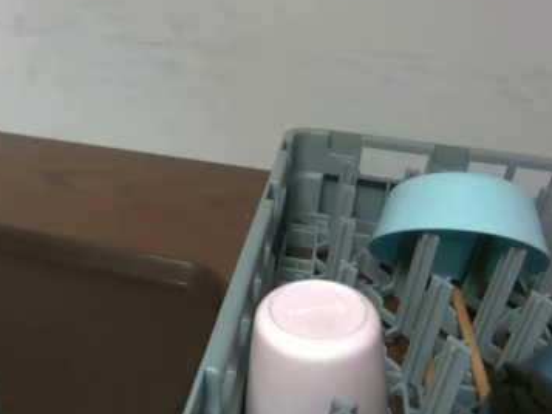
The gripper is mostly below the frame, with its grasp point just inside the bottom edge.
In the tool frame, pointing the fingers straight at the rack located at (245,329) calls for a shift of 0.6 centimetres right and 7.4 centimetres down.
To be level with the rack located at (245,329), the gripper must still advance 12.7 centimetres.
